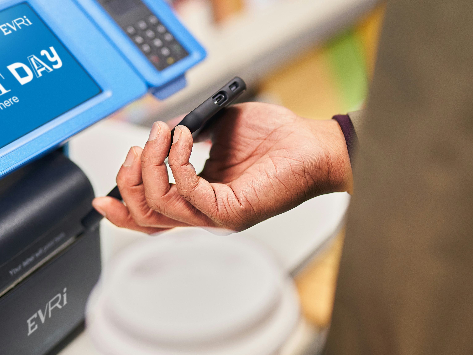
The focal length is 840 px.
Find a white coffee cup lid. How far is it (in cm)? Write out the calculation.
Location: (193, 313)
Opposite edges: (86, 316), (298, 308)
Apparent span = √((298 - 86)² + (316 - 308)²) = 212 px
Real span ≈ 9.0 cm
Depth = focal length · real span / apparent span = 840 · 9.0 / 212 = 35.7 cm
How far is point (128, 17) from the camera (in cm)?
33.8
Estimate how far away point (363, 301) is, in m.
0.229
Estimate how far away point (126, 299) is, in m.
0.355
